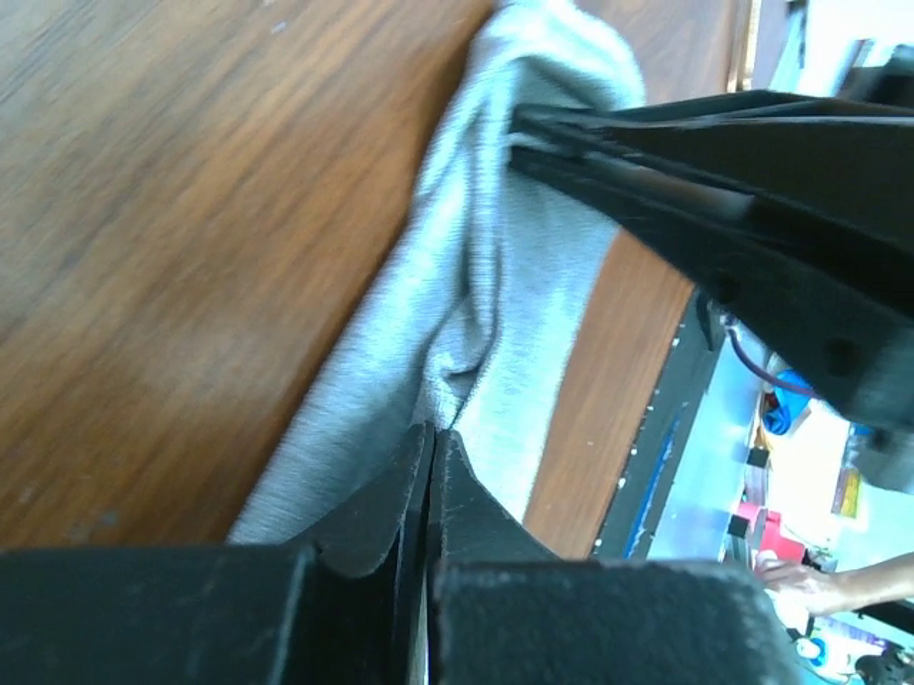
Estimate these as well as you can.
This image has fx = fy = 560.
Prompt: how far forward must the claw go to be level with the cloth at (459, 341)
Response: around 3.0 centimetres

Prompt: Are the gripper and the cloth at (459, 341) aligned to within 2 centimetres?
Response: yes

